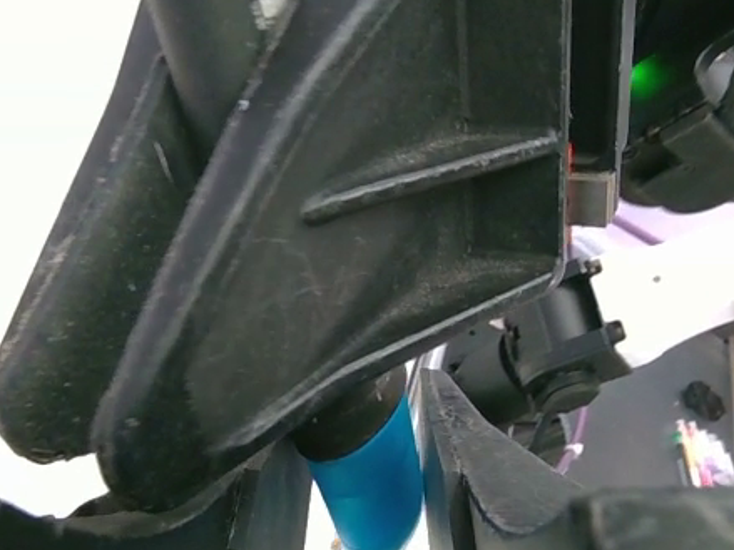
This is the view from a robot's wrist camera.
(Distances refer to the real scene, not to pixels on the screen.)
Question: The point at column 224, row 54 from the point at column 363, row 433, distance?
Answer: I get 5.9 cm.

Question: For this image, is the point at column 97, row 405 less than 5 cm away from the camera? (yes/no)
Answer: no

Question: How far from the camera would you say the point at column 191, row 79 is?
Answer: I'd say 7.7 cm.

